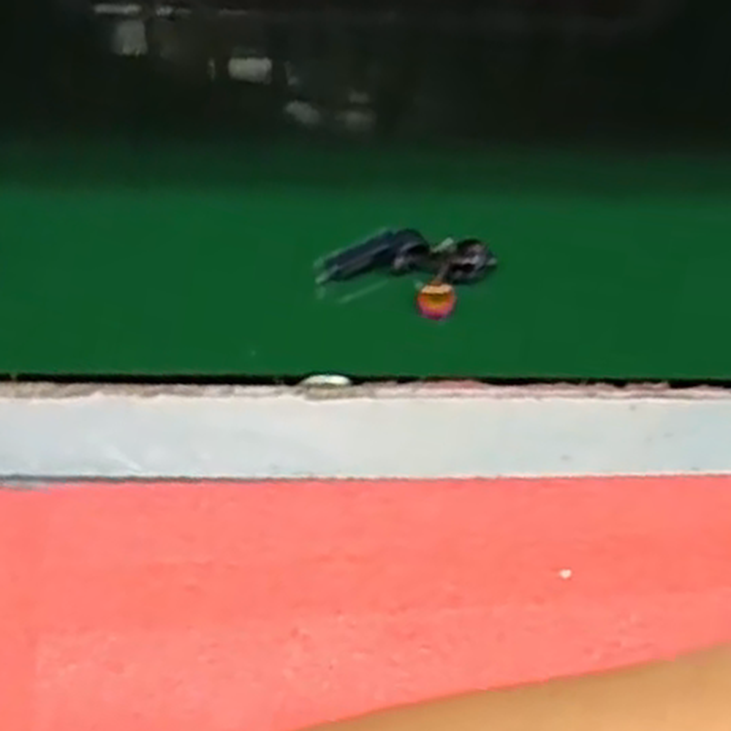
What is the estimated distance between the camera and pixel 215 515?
34.7cm

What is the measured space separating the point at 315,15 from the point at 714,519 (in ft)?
0.906

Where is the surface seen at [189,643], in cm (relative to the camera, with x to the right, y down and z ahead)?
(-5.3, 8.3, 32.3)

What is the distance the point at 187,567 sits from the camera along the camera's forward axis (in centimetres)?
33.6

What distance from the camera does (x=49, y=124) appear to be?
0.500 m

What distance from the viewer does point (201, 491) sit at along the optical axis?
354mm

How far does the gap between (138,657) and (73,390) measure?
0.101m

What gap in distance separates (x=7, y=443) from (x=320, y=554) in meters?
0.111

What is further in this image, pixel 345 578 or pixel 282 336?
pixel 282 336

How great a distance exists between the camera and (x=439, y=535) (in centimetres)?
34.0

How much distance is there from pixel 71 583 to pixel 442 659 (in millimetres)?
114

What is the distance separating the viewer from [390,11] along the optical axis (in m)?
0.494

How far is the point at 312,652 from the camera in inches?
12.65

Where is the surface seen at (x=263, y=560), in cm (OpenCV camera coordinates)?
(-3.1, 6.0, 33.7)

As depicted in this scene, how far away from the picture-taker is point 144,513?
349 mm

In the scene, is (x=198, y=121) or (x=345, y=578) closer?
(x=345, y=578)

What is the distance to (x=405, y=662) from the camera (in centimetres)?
32.0

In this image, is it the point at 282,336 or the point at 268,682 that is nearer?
the point at 268,682

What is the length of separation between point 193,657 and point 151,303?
0.245m

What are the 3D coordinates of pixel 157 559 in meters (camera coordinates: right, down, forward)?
(-0.064, 0.060, 0.337)

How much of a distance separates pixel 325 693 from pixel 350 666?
11mm
